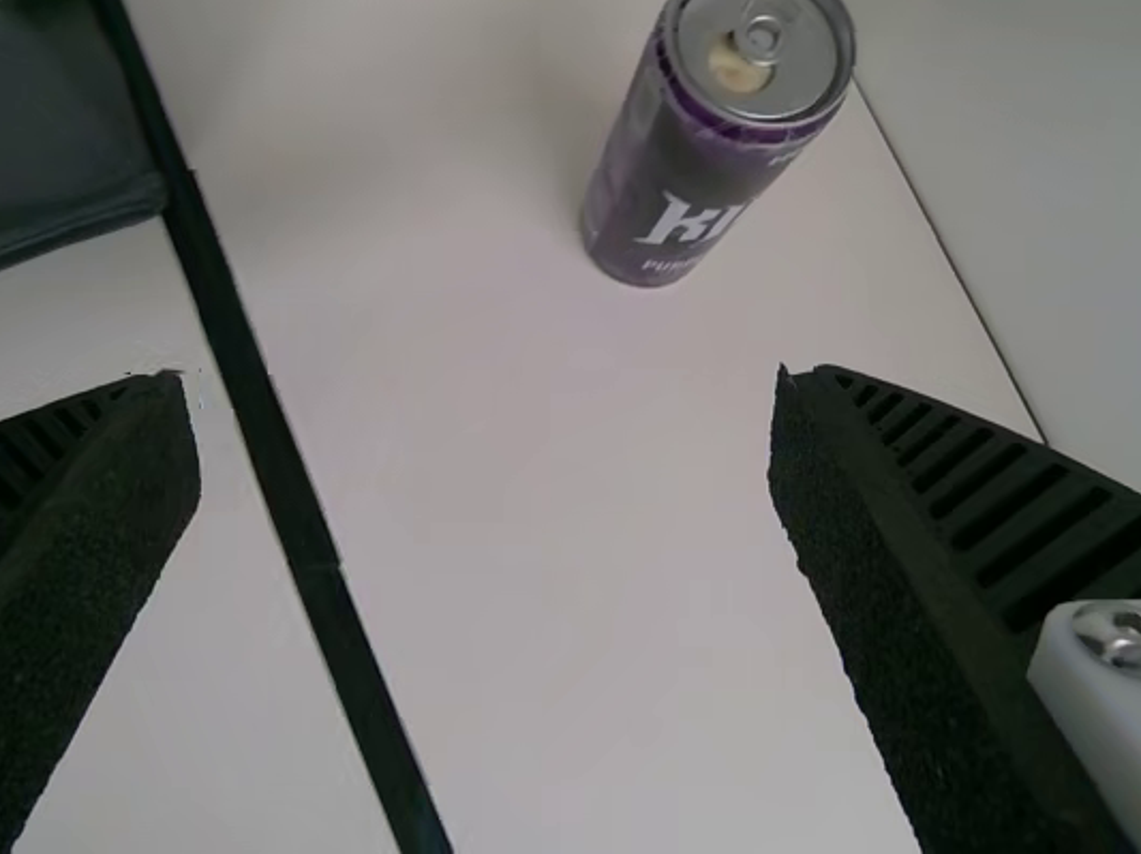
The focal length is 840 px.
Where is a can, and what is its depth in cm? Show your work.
Location: (748, 61)
Edge pixels: (629, 86), (791, 160)
Size in the image = √((791 - 629)² + (160 - 86)²) = 178 px
Real size ≈ 5.2 cm
Depth = focal length × real size / size in the image = 840 × 5.2 / 178 = 24.5 cm
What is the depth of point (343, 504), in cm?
33.2
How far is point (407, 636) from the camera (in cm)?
32.4
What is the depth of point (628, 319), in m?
0.360
